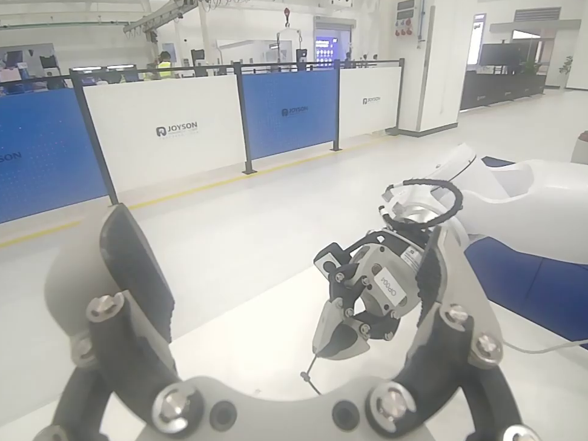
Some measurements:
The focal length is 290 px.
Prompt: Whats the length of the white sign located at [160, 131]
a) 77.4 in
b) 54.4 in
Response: b

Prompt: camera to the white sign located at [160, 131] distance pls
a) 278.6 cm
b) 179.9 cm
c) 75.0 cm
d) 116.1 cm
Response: a

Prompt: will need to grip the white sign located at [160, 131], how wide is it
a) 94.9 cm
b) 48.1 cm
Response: a

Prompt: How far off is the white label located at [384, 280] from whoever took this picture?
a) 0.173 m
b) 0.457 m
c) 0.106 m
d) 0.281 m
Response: d

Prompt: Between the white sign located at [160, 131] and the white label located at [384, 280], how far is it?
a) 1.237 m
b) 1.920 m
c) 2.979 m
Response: c

